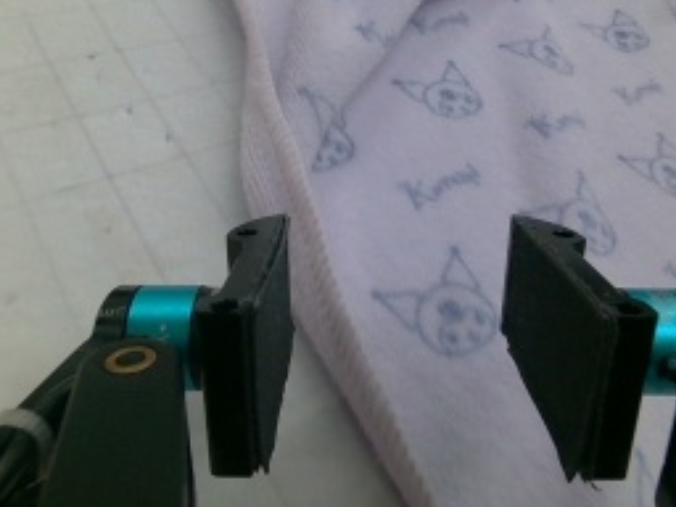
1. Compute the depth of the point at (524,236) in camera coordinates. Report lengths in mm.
94 mm from the camera.
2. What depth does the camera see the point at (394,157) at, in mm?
Looks like 168 mm.
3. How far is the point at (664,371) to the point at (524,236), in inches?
Around 1.2 in, point to point.
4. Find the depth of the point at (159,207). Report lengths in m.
Depth: 0.141 m.
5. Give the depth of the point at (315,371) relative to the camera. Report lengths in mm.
Roughly 124 mm.
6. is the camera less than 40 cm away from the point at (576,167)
Yes
